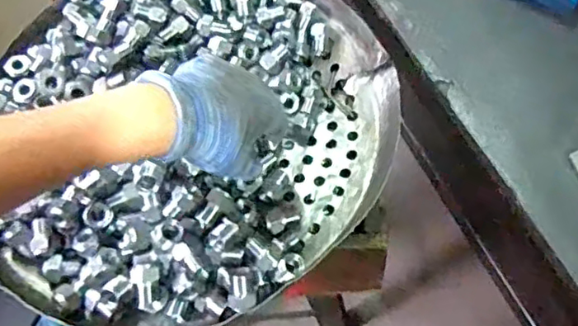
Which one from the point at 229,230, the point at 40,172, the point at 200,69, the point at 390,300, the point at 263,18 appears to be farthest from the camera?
the point at 390,300

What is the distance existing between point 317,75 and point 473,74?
158 mm

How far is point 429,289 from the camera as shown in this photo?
3.287ft

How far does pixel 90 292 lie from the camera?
1.623 feet

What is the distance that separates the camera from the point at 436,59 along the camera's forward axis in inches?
21.03

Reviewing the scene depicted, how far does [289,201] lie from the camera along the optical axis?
1.732 feet

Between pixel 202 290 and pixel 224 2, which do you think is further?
pixel 224 2

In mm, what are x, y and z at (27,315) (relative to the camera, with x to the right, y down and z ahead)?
(-416, 242, 1028)

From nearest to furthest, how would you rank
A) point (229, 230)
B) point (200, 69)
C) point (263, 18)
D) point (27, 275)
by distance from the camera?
point (200, 69)
point (229, 230)
point (27, 275)
point (263, 18)

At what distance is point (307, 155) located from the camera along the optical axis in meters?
0.56

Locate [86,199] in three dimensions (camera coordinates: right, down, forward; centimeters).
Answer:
(-15.7, 2.7, 48.5)

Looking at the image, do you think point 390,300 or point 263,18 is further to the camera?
point 390,300

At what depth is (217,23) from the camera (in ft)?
1.88

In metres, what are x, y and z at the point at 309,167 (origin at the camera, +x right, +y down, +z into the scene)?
(0.020, 0.003, 0.556)

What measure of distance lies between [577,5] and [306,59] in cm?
26.4

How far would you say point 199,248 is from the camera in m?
0.48

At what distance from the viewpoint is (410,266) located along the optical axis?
109.8 centimetres

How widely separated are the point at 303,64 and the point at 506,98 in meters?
0.20

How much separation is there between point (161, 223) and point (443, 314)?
0.65 meters

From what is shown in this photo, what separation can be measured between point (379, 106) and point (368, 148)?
42 mm

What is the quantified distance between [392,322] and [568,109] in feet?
2.03

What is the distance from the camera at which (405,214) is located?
3.572 feet

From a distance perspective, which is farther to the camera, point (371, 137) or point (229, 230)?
point (371, 137)
